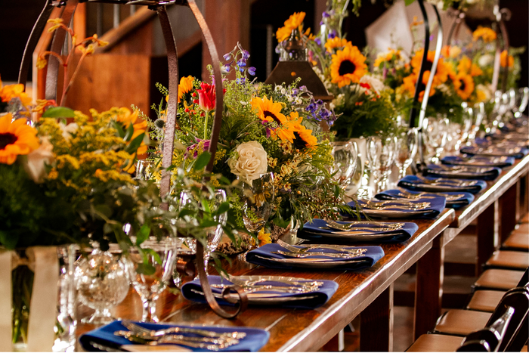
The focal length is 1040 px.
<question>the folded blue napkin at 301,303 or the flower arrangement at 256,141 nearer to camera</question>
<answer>the folded blue napkin</answer>
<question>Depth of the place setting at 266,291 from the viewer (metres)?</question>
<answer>1.84m</answer>
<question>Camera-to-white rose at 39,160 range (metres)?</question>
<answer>1.58m</answer>
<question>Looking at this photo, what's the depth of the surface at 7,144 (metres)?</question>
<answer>1.57m</answer>
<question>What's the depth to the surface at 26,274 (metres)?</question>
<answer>1.60m</answer>
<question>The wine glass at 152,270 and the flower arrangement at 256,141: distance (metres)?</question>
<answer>0.56m</answer>
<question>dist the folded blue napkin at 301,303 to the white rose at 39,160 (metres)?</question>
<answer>0.52m</answer>
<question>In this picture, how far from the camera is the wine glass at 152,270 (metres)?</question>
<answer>1.64m</answer>
